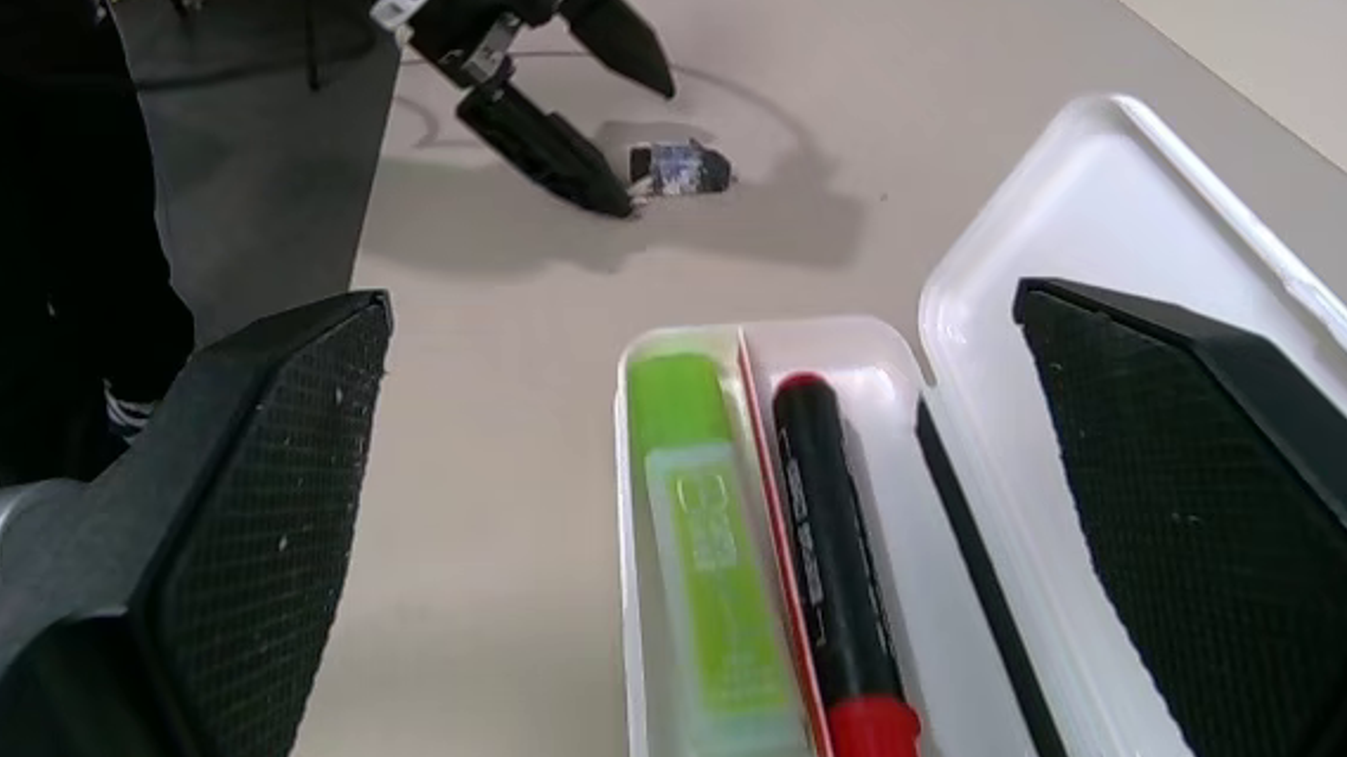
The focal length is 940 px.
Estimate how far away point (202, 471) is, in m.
0.063
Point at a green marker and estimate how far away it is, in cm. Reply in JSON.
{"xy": [737, 699], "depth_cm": 20.1}
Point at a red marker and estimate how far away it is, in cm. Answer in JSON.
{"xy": [874, 732], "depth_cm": 19.4}
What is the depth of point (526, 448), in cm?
28.4
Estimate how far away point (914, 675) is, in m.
0.221
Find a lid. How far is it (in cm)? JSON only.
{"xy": [1111, 202], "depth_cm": 22.7}
